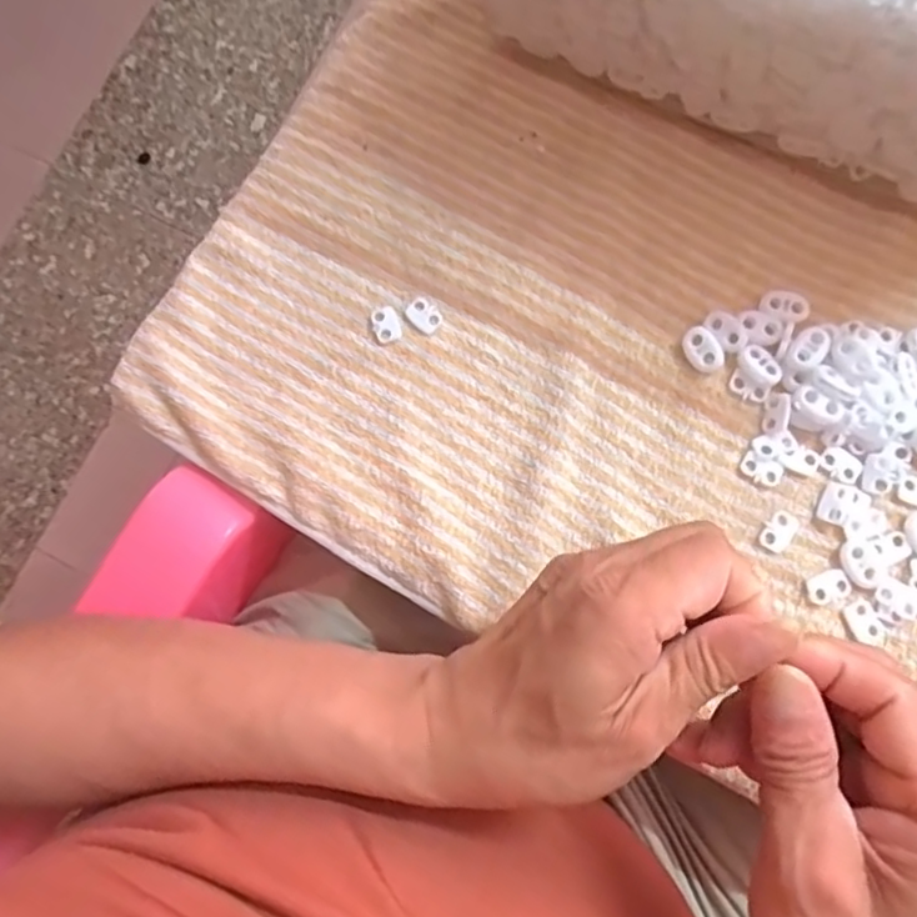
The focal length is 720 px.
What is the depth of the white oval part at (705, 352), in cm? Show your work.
Opposite edges: (688, 329), (716, 371)
Physical span: about 2.4 cm
Span in pixels = sqrt((716 - 688)^2 + (371 - 329)^2) = 50 px
Depth = focal length * physical span / span in pixels = 720 * 2.4 / 50 = 34.6 cm
